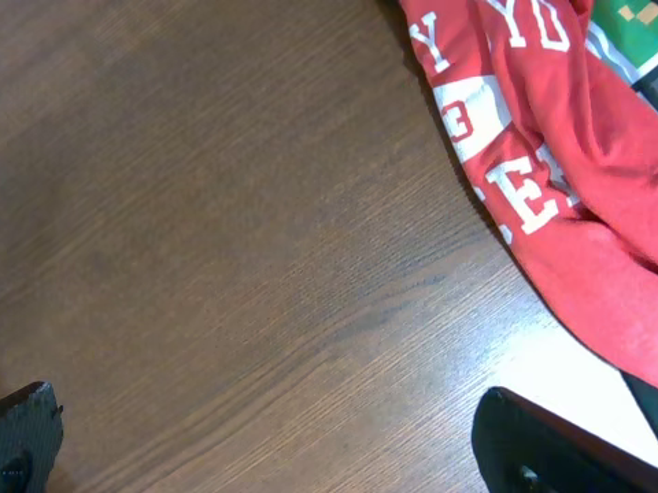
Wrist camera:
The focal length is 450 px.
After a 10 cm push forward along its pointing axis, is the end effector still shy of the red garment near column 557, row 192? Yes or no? yes
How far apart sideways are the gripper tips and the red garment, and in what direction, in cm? Just about 19.7 cm to the right.
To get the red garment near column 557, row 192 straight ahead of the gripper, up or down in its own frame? You'd move down.
